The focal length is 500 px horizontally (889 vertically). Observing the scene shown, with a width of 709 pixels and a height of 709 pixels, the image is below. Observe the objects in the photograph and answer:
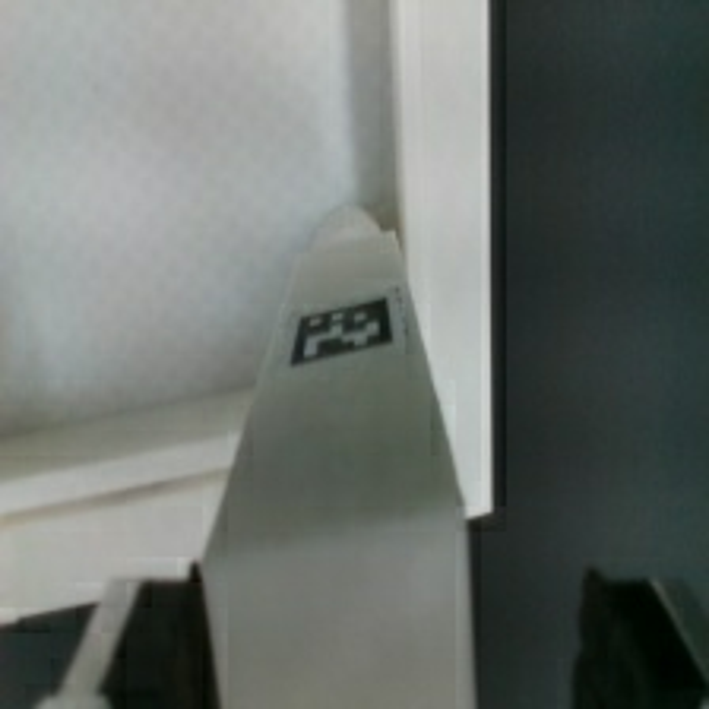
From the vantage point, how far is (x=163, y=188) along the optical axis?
180mm

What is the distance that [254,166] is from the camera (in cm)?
18.0

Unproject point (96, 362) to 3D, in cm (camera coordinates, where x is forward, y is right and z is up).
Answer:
(19.0, -10.0, -0.3)

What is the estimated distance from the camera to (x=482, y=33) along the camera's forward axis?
0.498ft

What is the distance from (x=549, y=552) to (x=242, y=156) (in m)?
0.156

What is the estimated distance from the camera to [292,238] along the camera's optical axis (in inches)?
7.28

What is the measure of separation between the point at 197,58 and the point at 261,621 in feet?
0.458

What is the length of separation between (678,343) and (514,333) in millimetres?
67

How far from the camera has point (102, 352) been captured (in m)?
0.189

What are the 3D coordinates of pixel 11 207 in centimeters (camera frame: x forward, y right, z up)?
(17.9, -12.4, 2.8)

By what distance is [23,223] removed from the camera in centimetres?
18.0

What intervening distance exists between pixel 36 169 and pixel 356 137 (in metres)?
0.113

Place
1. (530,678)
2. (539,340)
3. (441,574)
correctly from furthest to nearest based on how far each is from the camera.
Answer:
(530,678), (539,340), (441,574)

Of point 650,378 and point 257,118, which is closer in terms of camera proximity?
point 257,118

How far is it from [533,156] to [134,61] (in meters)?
0.143

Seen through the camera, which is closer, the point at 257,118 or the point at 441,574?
the point at 441,574

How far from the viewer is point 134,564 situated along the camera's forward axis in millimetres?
177

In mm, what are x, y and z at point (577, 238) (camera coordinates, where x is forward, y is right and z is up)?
(192, 83, 24)

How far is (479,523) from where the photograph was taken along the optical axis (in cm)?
21.2

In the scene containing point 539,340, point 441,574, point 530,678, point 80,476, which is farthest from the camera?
point 530,678

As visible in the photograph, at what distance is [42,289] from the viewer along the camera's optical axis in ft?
0.605
